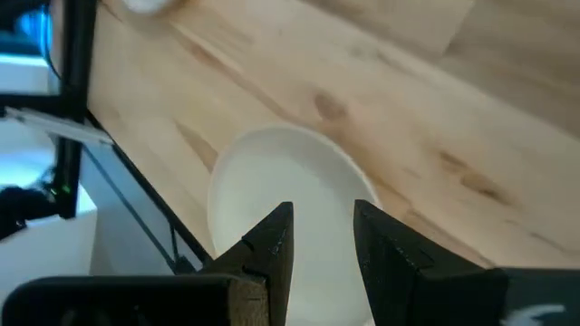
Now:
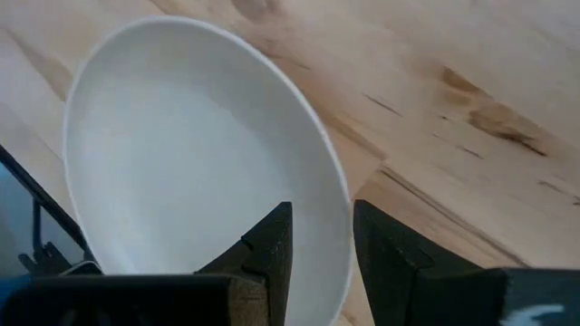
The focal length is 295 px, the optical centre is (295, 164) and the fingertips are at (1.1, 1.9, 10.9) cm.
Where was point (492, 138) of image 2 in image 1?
[475, 193]
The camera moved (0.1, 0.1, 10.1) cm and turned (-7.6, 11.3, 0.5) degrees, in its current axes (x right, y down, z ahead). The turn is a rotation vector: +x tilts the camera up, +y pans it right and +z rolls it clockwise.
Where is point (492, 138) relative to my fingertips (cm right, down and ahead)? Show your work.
Same point in image 1: (475, 193)
Lens distortion: small
Without the rotation = (475, 193) rotated by (7.6, -11.3, -0.5) degrees = (402, 152)
Disparity in x = 402 − 492 = -90 px
Pixels from centre = 402 − 295 = 107 px
Depth = (focal length × move right − pixels from centre × move ahead) ÷ disparity = (295 × 0.1 − 107 × 10.1) ÷ (-90) = (29.5 − 1080.7) ÷ (-90) = -1051.2 ÷ (-90) = 11.7 cm
Right of the camera = (x − centre x) × depth ÷ focal length = (492 − 295) × 11.7 ÷ 295 = 7.8 cm
Down from the camera = (y − centre y) × depth ÷ focal length = (138 − 164) × 11.7 ÷ 295 = -1.0 cm
From the fingertips = (right, down, depth) − fingertips = (7.8, -1.0, 11.7) − (1.1, 1.9, 10.9) = (6.7, -2.9, 0.8) cm
Between the fingers? no
